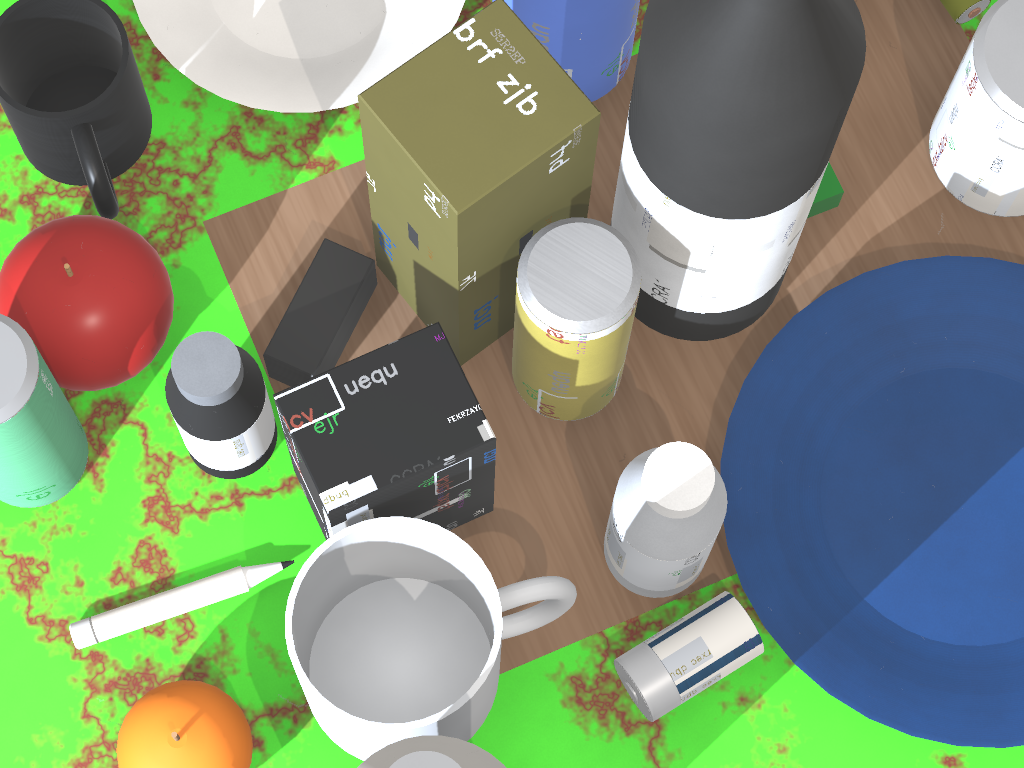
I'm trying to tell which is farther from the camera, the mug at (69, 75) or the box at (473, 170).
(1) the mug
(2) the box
1
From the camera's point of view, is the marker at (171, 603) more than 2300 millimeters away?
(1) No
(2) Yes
1
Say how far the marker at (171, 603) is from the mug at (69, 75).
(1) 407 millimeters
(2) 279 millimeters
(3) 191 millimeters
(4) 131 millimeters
2
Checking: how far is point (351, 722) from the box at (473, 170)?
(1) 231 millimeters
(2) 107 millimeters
1
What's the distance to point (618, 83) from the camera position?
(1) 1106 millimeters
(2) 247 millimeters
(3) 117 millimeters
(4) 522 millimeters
1
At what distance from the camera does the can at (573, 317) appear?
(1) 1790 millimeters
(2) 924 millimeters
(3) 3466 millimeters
2
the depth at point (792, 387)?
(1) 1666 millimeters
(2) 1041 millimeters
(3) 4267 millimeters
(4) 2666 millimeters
2
